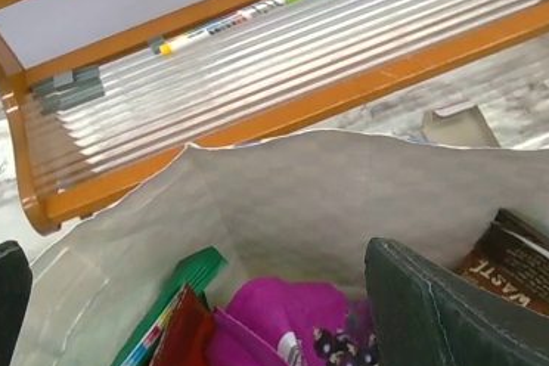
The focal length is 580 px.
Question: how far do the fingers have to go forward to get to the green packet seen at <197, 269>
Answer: About 2.9 inches.

